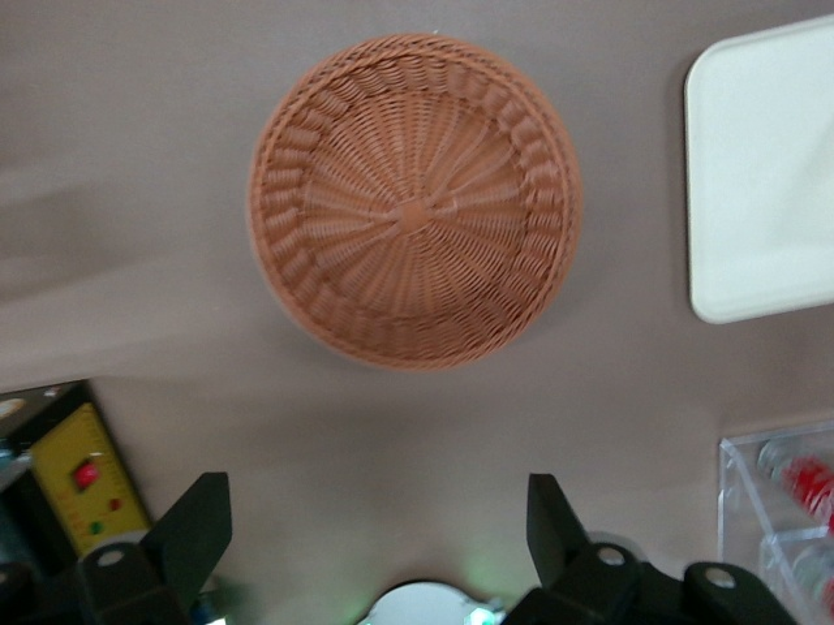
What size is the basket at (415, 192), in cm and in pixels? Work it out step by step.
Real span ≈ 28.7 cm
Opposite edges: (415, 35), (415, 369)
Apparent span = 369 - 35 = 334 px
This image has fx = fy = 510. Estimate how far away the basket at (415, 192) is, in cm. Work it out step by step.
Distance = focal length * real span / apparent span = 510 * 28.7 / 334 = 43.8 cm
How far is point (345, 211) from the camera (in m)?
0.485
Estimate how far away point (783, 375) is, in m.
0.558
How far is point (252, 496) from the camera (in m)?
0.617
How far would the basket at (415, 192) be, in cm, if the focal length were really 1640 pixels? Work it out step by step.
Distance = focal length * real span / apparent span = 1640 * 28.7 / 334 = 140.9 cm
